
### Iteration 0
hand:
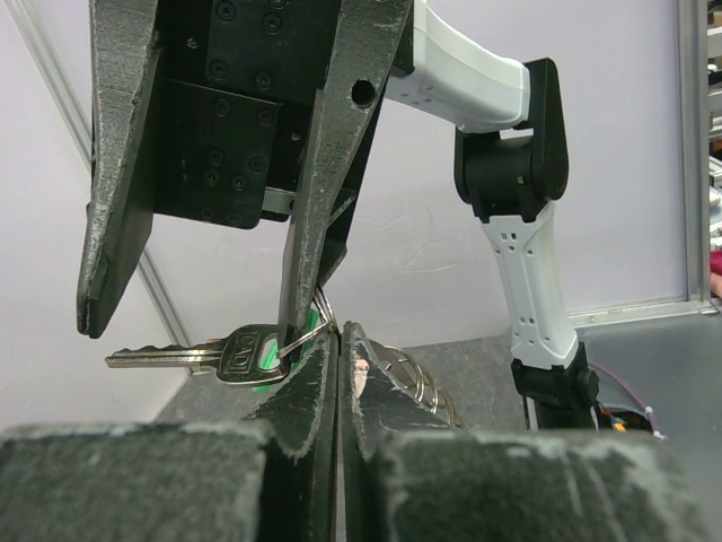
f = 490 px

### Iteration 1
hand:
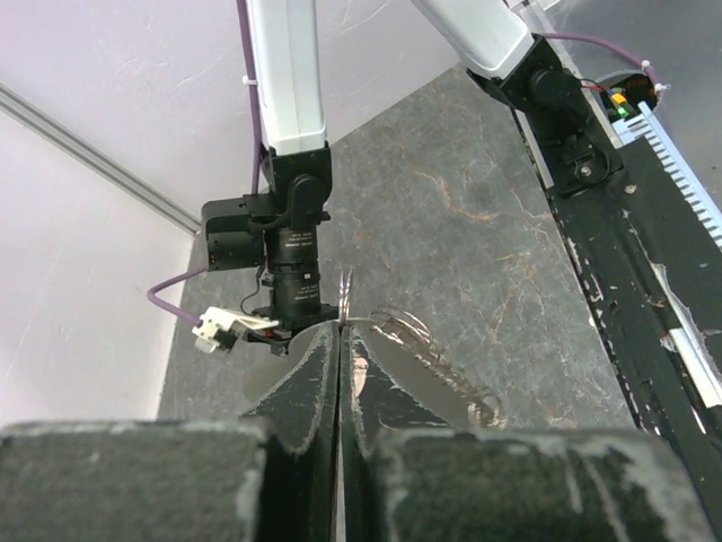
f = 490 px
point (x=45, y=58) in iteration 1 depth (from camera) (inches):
31.6
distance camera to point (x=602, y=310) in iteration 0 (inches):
34.3
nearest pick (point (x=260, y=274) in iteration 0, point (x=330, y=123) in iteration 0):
point (x=330, y=123) in iteration 0
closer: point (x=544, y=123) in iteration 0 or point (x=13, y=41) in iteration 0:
point (x=544, y=123) in iteration 0
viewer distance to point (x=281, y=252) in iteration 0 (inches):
38.1
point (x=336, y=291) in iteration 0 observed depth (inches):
38.4
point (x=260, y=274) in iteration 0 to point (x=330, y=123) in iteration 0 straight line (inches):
34.7
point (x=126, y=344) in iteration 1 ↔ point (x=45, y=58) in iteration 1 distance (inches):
20.1
